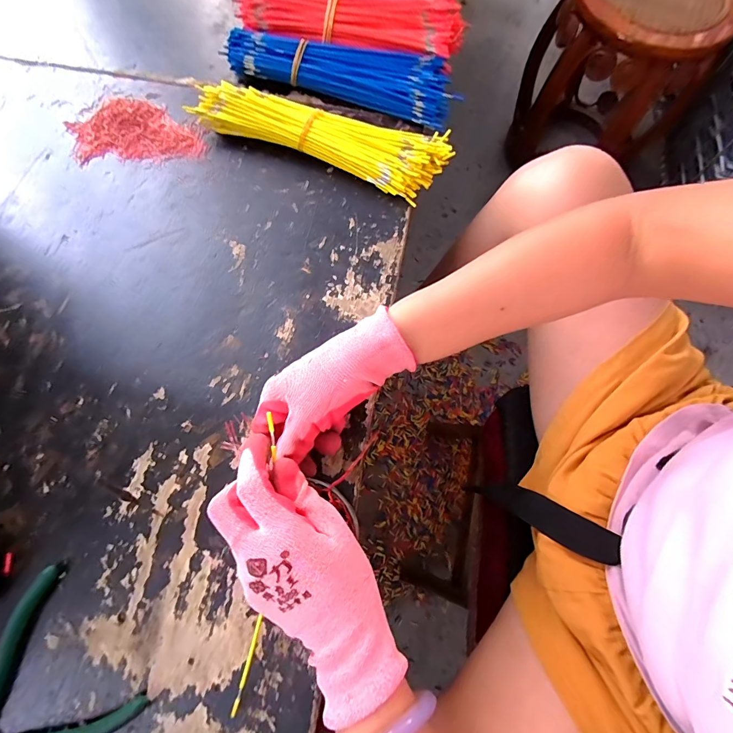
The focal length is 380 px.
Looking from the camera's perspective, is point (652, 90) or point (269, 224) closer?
point (269, 224)

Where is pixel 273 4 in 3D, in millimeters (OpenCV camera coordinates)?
(-105, -404, 439)

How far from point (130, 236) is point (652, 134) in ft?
3.956

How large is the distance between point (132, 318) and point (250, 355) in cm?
12.5

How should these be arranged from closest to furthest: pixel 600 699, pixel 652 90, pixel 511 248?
1. pixel 511 248
2. pixel 600 699
3. pixel 652 90

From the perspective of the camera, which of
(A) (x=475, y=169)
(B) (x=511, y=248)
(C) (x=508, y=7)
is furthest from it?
(C) (x=508, y=7)

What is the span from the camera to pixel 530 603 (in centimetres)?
38.7

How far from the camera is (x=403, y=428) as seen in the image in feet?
2.905

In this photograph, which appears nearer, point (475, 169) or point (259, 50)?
point (259, 50)

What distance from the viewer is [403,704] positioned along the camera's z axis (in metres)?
0.212

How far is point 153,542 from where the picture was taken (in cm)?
30.9

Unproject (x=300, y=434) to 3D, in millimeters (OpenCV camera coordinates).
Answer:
(-48, 49, 269)

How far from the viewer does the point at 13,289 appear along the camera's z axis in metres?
0.377

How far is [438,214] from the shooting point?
41.57 inches

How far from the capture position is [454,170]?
3.595 ft

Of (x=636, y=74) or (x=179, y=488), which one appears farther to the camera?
(x=636, y=74)

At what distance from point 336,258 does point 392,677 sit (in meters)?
0.336

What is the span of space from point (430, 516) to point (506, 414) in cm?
41.3

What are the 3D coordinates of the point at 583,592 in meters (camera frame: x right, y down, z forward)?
(0.186, 0.195, 0.326)

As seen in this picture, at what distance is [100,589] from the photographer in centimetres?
29.6

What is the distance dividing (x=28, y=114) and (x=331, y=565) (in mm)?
581

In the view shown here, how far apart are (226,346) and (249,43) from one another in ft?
1.110

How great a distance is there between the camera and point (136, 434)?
335 mm
